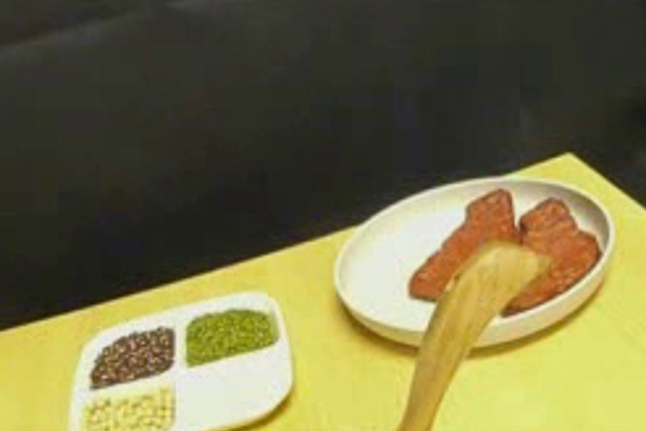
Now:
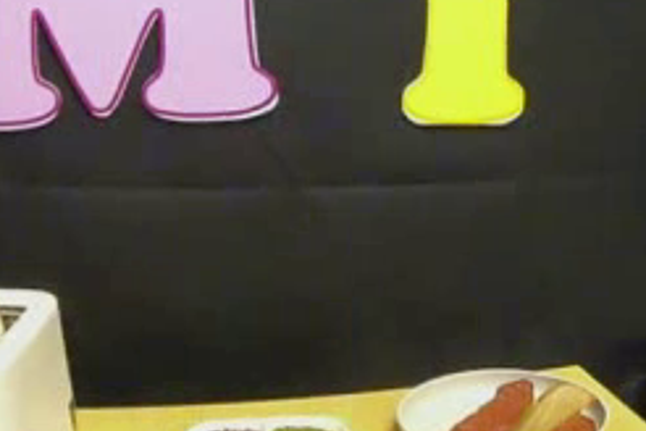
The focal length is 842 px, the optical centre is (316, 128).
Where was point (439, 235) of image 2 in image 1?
[363, 28]
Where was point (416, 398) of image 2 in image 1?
[361, 244]
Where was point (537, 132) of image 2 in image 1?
out of view
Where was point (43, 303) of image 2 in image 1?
out of view
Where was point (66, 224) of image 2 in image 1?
out of view
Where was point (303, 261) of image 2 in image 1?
[201, 96]
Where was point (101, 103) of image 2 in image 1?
out of view
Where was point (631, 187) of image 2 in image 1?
out of view
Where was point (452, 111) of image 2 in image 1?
out of view
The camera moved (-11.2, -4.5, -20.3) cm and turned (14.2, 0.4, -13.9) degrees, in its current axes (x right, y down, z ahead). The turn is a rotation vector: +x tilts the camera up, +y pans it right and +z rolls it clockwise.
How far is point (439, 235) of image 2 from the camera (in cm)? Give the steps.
In image 1: (363, 28)
Lens distortion: too large to triangulate
Depth by eye ≈ 103.4 cm
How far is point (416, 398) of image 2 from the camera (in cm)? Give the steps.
In image 1: (361, 244)
Lens distortion: too large to triangulate
Depth by eye ≈ 81.2 cm
